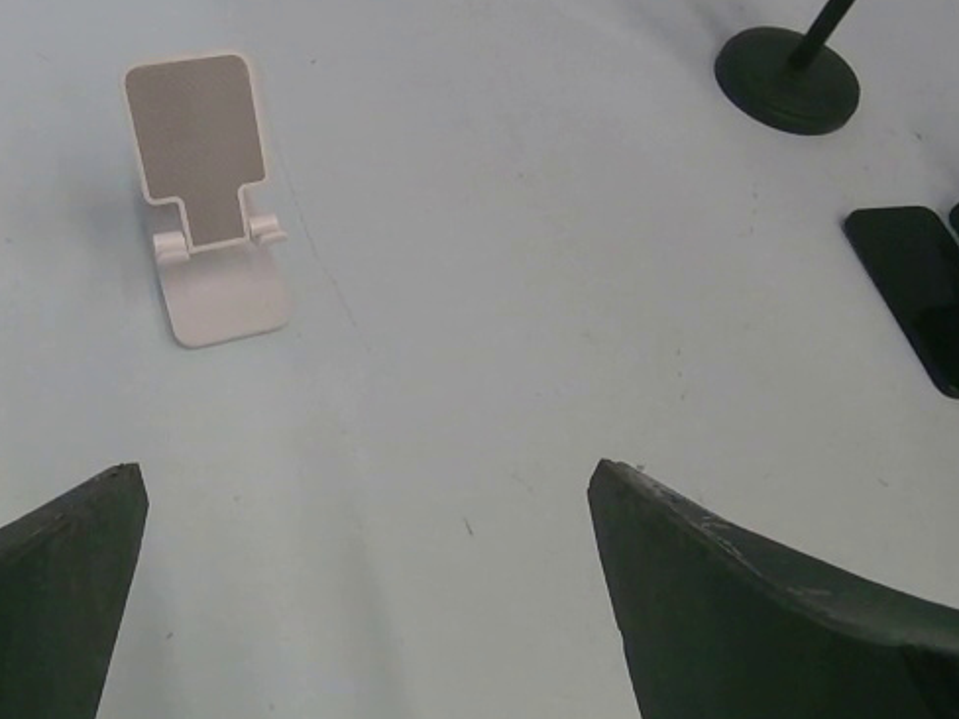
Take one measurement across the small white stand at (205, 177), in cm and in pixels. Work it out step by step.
True size ~ 14.6 cm
Opposite edges: (181, 61), (238, 336)
Apparent size = sqrt((238 - 181)**2 + (336 - 61)**2) = 281 px
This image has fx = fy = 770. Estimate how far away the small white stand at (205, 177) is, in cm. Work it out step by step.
Distance = focal length * true size / apparent size = 770 * 14.6 / 281 = 40.0 cm
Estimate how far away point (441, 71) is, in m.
0.572
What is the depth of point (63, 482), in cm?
38.0
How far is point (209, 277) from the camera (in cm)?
44.8
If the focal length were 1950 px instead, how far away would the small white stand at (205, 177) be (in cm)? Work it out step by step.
Distance = focal length * true size / apparent size = 1950 * 14.6 / 281 = 101.3 cm
